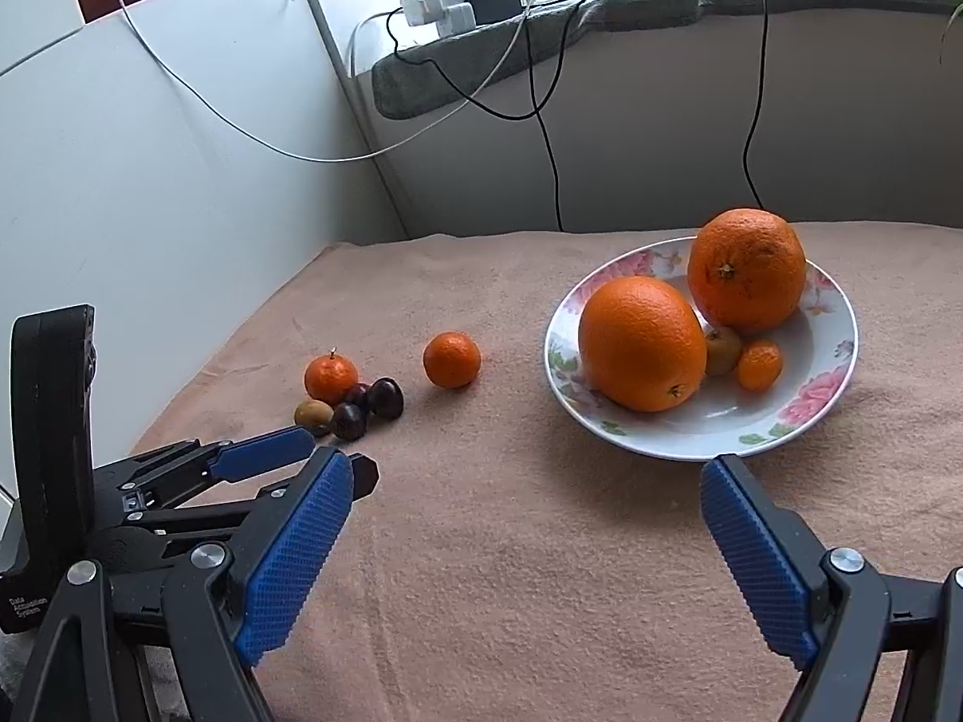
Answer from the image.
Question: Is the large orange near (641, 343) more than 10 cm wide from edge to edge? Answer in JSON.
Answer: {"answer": false}

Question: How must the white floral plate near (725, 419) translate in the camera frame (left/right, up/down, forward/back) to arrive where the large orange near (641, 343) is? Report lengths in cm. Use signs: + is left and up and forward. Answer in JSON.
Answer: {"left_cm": 4.8, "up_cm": 3.9, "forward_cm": -0.8}

